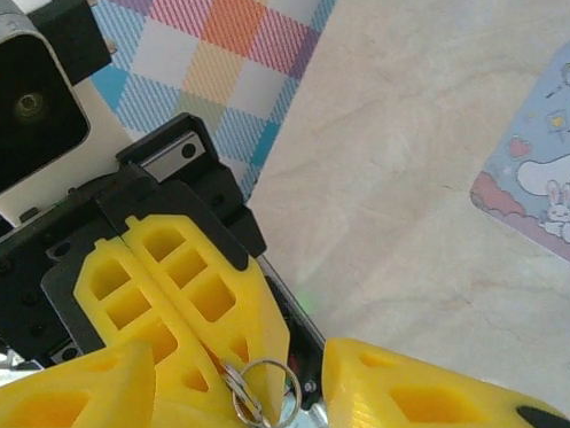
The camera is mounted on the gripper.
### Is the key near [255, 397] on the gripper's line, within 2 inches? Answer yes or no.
yes

